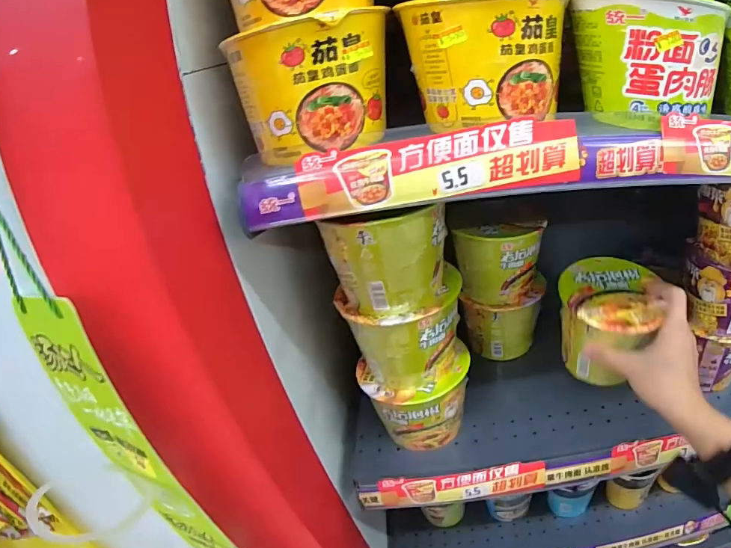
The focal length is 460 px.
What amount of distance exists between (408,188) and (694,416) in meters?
0.336

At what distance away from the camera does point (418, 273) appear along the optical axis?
0.435m

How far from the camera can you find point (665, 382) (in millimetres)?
363

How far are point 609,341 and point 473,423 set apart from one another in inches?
8.93

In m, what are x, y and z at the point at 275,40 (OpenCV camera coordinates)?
(-0.068, -0.157, 0.280)

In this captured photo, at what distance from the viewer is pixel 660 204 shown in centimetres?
113.1

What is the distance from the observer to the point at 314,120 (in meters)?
0.313

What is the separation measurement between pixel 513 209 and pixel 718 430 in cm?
38.9

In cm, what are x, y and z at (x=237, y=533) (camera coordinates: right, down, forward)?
(-16.1, 28.7, 44.9)

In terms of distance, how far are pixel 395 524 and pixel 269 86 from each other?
0.761 meters

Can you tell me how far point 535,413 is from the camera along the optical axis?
54.9 cm

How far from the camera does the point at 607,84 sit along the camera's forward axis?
0.972 feet

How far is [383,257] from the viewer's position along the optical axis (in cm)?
41.2

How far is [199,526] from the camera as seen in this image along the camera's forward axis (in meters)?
0.368

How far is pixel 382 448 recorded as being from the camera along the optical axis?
21.95 inches

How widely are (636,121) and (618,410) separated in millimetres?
391

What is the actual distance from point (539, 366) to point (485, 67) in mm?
527

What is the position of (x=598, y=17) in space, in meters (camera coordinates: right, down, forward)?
(0.160, -0.196, 0.269)
